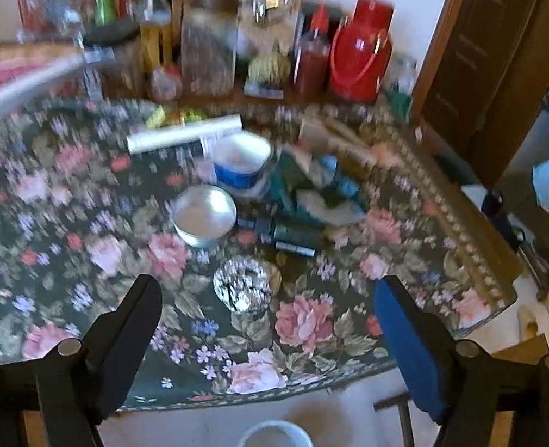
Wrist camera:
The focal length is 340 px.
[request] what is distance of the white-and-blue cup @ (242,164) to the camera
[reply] 390 mm
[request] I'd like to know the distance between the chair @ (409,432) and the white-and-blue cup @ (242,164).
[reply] 810 mm
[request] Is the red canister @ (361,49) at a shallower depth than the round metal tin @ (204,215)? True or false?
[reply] false
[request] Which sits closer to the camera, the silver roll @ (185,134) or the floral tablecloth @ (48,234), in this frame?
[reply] the floral tablecloth
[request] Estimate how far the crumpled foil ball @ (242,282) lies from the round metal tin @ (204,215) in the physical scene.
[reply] 106 mm
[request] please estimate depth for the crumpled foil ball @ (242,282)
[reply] 302 mm
